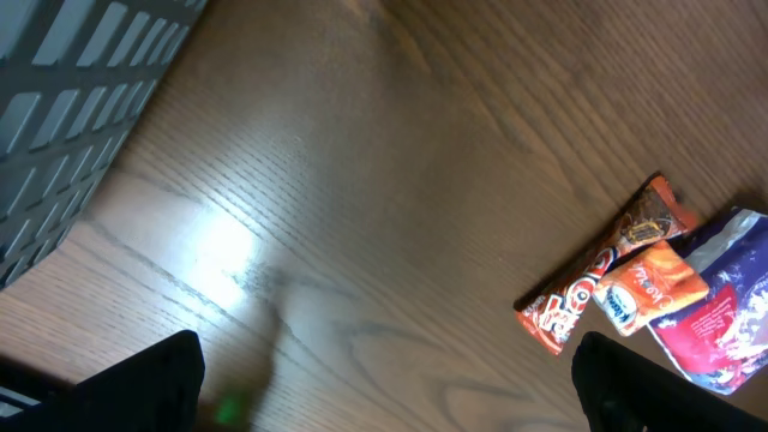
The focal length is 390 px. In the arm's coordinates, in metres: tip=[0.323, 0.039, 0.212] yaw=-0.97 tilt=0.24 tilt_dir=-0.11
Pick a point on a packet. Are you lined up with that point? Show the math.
Packet: at (654, 220)
Where the gripper would land: (341, 182)
Gap right in the picture ≈ 0.258 m
Gap up in the picture ≈ -0.029 m
Picture right, in the arm's axes = (cos(yaw), sin(yaw)) = (cos(-0.97), sin(-0.97)) = (0.565, -0.825)
Picture up, in the arm's axes = (-sin(yaw), cos(yaw)) = (0.825, 0.565)
Move = gap right * picture right + gap up * picture up = 0.258 * (0.565, -0.825) + (-0.029) * (0.825, 0.565) = (0.122, -0.229) m
Goal = tip + move = (0.323, 0.039) + (0.122, -0.229) = (0.445, -0.190) m
Length of the move = sqrt(0.122^2 + (-0.229)^2) = 0.259 m
Lined up (within 0.02 m)? 0.259 >= 0.02, so no
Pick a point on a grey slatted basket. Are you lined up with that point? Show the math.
Grey slatted basket: at (89, 49)
Where the gripper would land: (341, 182)
Gap right in the picture ≈ -0.094 m
Gap up in the picture ≈ 0.077 m
Picture right, in the arm's axes = (cos(yaw), sin(yaw)) = (cos(-0.97), sin(-0.97)) = (0.565, -0.825)
Picture up, in the arm's axes = (-sin(yaw), cos(yaw)) = (0.825, 0.565)
Move = gap right * picture right + gap up * picture up = -0.094 * (0.565, -0.825) + 0.077 * (0.825, 0.565) = (0.010, 0.121) m
Goal = tip + move = (0.323, 0.039) + (0.010, 0.121) = (0.333, 0.160) m
Length of the move = sqrt(0.010^2 + 0.121^2) = 0.121 m
Lined up (within 0.02 m)? 0.121 >= 0.02, so no
